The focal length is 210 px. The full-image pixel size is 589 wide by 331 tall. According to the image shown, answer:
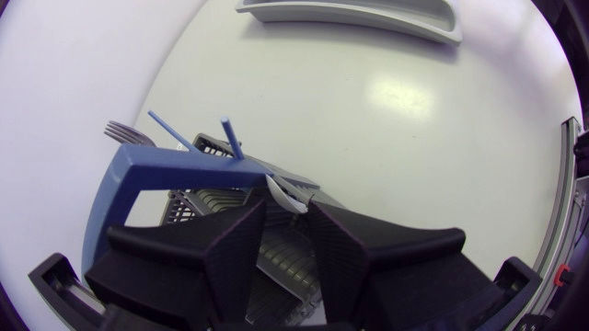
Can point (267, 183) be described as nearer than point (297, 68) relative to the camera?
Yes

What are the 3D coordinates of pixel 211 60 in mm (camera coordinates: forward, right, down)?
(378, -152, -183)

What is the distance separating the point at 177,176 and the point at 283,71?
25.9 centimetres

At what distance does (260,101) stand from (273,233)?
0.629ft

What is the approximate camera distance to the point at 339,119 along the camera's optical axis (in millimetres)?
244

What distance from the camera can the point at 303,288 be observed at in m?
0.121

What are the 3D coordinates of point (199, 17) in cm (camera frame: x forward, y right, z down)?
(46.8, -24.6, -37.8)

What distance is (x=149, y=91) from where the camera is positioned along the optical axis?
48.1 cm

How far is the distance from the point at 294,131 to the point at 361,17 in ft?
0.606

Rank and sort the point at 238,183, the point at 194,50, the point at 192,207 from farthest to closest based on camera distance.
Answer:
the point at 194,50
the point at 192,207
the point at 238,183

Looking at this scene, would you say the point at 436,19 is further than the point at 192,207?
Yes

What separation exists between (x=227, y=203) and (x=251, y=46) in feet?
0.918

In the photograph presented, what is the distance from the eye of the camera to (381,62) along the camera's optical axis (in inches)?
9.23

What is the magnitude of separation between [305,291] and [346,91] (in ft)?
0.727

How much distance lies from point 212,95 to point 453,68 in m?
0.383

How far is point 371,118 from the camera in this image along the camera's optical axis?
0.746ft

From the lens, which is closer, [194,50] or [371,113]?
[371,113]

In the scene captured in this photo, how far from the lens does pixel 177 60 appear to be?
1.467ft

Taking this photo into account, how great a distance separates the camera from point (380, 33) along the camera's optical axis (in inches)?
9.55

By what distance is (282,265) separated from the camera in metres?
0.137

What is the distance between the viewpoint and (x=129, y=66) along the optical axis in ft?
1.348

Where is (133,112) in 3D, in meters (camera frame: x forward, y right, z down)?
(0.477, -0.436, -0.107)

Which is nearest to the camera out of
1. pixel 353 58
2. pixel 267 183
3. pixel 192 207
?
pixel 267 183
